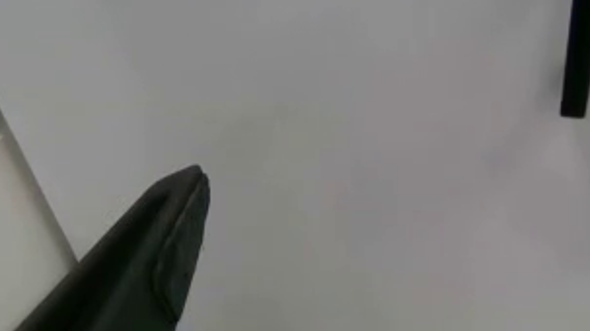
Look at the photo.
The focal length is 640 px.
what depth is the surface at (100, 330) at
1: 41 millimetres
2: 19 millimetres
3: 87 millimetres

3

Estimate the distance from the camera to the surface at (427, 256).
1: 133 millimetres
2: 224 millimetres
3: 378 millimetres

3

Give me the range from the camera to the surface at (187, 14).
1: 174 millimetres
2: 668 millimetres
3: 1308 millimetres
4: 341 millimetres

4

I need to know which of the surface at (314, 49) and the surface at (16, 308) is farther from the camera.
1: the surface at (16, 308)
2: the surface at (314, 49)

1

Quick one: depth of the surface at (444, 183)?
1: 341 millimetres
2: 113 millimetres
3: 196 millimetres
4: 593 millimetres

1

How far apart are the surface at (444, 183) and the surface at (427, 256) in real space, point to point?
1: 109 millimetres
2: 58 millimetres

2

Need depth of the surface at (133, 73) from the camera.
1: 380 millimetres
2: 250 millimetres

1

